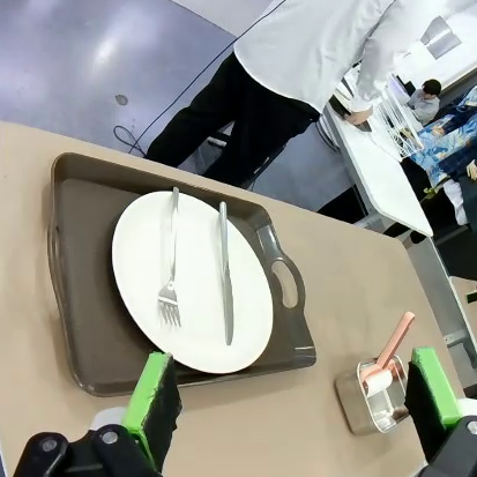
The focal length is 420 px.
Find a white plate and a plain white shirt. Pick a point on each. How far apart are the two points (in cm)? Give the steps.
White plate: pixel (196, 343), depth ~ 48.5 cm
Plain white shirt: pixel (365, 10), depth ~ 90.0 cm
Gap across the image ~ 75.0 cm
Depth gap = 90.0 - 48.5 = 41.5 cm
Straight-line distance = sqrt(gap across the image**2 + depth gap**2) = sqrt(75.0**2 + 41.5**2) = 85.7 cm
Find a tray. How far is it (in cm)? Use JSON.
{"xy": [94, 189], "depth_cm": 48.4}
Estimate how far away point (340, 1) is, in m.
0.898
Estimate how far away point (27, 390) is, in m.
0.315
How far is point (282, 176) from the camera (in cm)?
257.8
